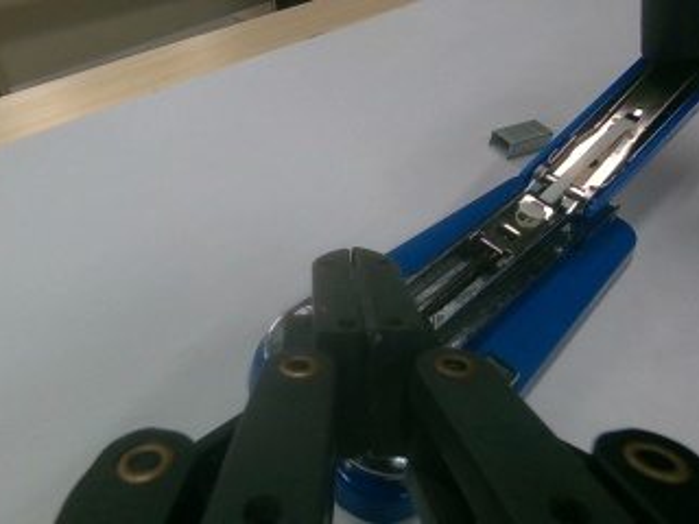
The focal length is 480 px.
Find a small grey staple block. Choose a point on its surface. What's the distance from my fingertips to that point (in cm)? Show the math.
Where the fingertips would meet: pixel (344, 294), depth ≈ 11.4 cm
Small grey staple block: pixel (520, 138), depth ≈ 20.4 cm
Forward = object depth - fingertip depth = 20.4 - 11.4 = 9.0 cm
Right of the fingertips ≈ 8.4 cm
Down from the fingertips ≈ -6.1 cm
Total distance = sqrt(forward^2 + right^2 + down^2) = sqrt(9.0^2 + 8.4^2 + (-6.1)^2) = 13.7 cm
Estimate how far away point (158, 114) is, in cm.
23.3
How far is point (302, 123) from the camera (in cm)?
22.6
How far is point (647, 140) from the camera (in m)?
0.151
